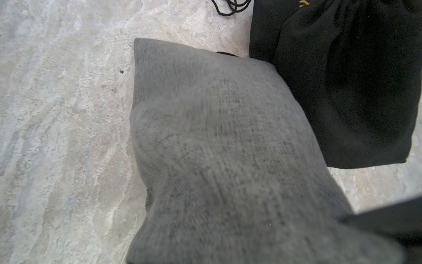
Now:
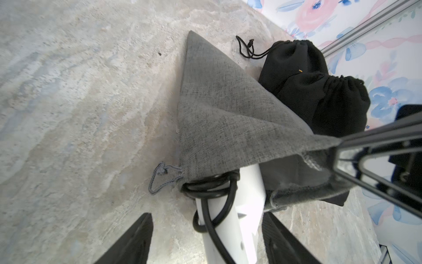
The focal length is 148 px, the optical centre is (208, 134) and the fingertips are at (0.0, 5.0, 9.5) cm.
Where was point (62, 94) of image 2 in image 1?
[48, 158]
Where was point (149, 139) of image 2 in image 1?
[136, 167]
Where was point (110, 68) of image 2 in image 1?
[79, 114]
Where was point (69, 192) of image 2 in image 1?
[82, 237]
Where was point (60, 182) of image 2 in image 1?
[73, 231]
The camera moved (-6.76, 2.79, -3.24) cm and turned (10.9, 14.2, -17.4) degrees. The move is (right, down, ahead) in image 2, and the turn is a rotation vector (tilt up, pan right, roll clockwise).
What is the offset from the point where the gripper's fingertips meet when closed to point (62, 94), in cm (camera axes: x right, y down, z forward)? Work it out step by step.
Same point in image 1: (48, 158)
Lens distortion: small
With the camera's turn undone = (48, 158) rotated by (-10.9, -14.2, 17.4) degrees = (-74, 125)
Disparity in x = -74 - 62 = -136 px
Pixels from centre = -74 - 208 = -282 px
Depth = (focal length · move right - pixels from centre · move ahead) / disparity = (148 · (-6.76) - (-282) · (-3.24)) / (-136) = (-1000.48 - 913.68) / (-136) = -1914.16 / (-136) = 14.1 cm
Right of the camera ≈ -13.9 cm
Down from the camera ≈ -3.6 cm
From the fingertips = (right, down, depth) - fingertips = (-13.9, -3.6, 14.1) - (0.0, 5.0, 9.5) = (-13.9, -8.6, 4.6) cm
If I closed now, would that point be between the fingertips? no
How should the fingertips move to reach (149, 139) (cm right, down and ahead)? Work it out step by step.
Same point in image 1: (136, 167)
Lens distortion: small
With the camera's turn undone = (136, 167) rotated by (-10.9, -14.2, 17.4) degrees = (64, 171)
Disparity in x = 64 - 149 = -85 px
Pixels from centre = 64 - 208 = -144 px
Depth = (focal length · move right - pixels from centre · move ahead) / disparity = (148 · (-6.76) - (-144) · (-3.24)) / (-85) = (-1000.48 - 466.56) / (-85) = -1467.04 / (-85) = 17.3 cm
Right of the camera = (x - centre x) · depth / focal length = (149 - 208) · 17.3 / 148 = -6.9 cm
Down from the camera = (y - centre y) · depth / focal length = (139 - 134) · 17.3 / 148 = 0.6 cm
From the fingertips = (right, down, depth) - fingertips = (-6.9, 0.6, 17.3) - (0.0, 5.0, 9.5) = (-6.9, -4.4, 7.8) cm
If I closed now, would that point be between the fingertips? no
